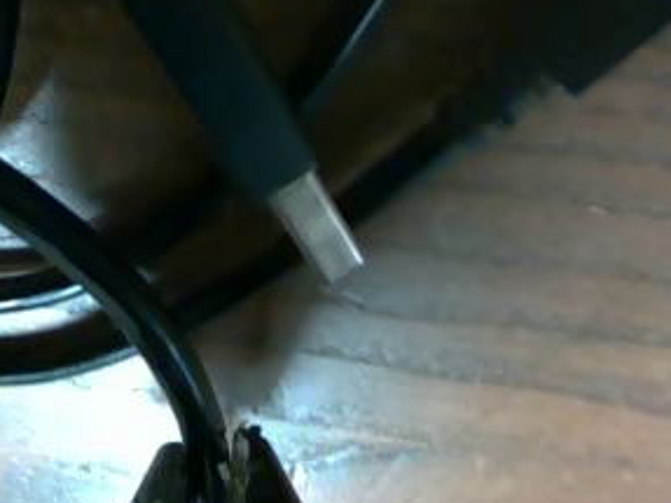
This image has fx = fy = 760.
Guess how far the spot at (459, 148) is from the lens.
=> Around 0.085m.
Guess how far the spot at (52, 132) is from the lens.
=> Around 0.080m.
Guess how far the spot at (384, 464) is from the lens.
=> Around 0.113m.
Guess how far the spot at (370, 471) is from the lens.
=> Around 0.114m.
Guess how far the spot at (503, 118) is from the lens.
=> Around 0.081m.
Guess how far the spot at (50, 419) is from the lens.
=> Around 0.103m.
